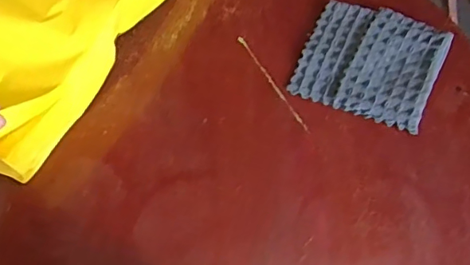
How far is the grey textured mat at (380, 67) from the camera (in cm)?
48.3
